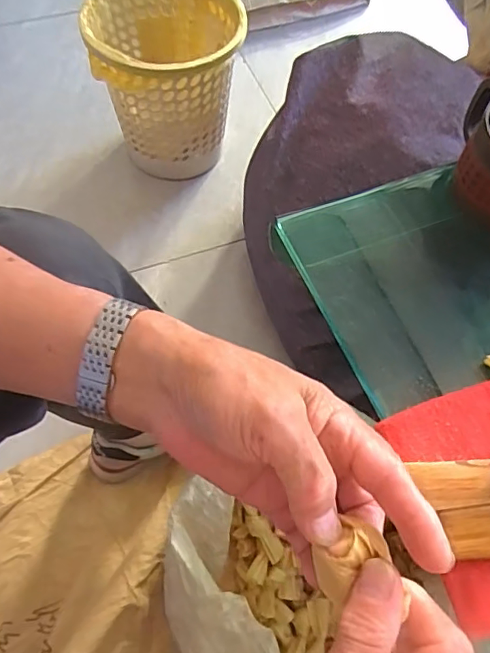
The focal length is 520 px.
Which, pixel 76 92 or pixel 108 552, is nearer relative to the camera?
pixel 108 552

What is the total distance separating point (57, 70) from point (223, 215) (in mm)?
522

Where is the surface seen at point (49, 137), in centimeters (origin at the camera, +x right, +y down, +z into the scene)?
(-42.5, -41.3, 113.4)

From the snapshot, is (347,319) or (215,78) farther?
(215,78)

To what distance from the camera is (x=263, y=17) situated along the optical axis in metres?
1.251

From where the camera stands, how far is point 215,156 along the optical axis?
3.372ft

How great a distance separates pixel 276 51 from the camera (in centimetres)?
128.2

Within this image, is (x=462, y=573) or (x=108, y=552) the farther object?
(x=108, y=552)

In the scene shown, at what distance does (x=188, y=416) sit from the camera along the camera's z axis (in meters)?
0.251

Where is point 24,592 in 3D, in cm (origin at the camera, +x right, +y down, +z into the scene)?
(-29.1, 35.0, 69.0)

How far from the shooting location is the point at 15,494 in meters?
0.726

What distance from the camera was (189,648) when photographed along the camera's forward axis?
446mm

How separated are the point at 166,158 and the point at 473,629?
874 mm

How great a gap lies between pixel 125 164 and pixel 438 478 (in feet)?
2.869

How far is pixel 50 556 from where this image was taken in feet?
2.316

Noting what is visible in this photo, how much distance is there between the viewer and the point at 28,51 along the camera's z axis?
1183 millimetres

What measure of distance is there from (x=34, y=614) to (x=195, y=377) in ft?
2.022

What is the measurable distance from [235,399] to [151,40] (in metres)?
0.969

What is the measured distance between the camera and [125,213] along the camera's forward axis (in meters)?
1.032

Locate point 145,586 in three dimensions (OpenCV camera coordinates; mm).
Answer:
(-125, 327, 657)

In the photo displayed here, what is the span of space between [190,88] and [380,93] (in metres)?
0.303

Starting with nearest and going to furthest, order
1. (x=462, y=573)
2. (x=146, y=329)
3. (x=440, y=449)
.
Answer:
(x=146, y=329) → (x=462, y=573) → (x=440, y=449)

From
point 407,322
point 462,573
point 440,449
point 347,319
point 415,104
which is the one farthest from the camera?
point 415,104
